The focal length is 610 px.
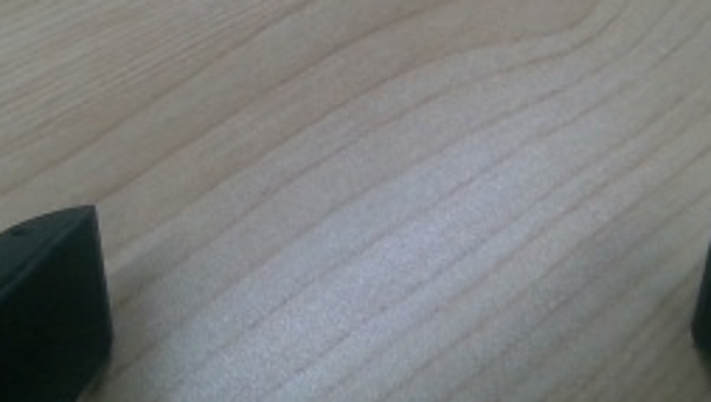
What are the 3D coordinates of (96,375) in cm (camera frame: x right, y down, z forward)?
(-4.0, 2.7, 9.3)

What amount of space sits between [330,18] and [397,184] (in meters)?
0.04

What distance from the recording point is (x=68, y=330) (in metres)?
0.07

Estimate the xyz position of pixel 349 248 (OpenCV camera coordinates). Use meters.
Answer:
(-0.001, 0.008, 0.103)

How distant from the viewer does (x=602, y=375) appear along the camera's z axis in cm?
9.5

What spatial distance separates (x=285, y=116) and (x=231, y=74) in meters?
0.01

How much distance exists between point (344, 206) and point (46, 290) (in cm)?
5.1

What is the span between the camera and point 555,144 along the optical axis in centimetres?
11.3

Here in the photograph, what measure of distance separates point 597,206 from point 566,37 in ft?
0.12

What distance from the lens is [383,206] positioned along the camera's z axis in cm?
10.6

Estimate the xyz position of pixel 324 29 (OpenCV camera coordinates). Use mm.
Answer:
(-6, -35, 123)

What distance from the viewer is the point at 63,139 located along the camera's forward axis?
111 millimetres

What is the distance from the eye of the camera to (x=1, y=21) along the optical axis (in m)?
0.12

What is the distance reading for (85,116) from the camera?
11.3cm

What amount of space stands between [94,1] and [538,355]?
11.0cm

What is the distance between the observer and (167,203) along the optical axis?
106 millimetres

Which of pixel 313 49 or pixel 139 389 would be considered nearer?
pixel 139 389

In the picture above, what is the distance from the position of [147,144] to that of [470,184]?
0.194 feet

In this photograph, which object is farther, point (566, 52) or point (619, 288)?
point (566, 52)

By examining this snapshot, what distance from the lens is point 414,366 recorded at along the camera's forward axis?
0.10 m

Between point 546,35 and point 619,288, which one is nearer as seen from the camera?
point 619,288
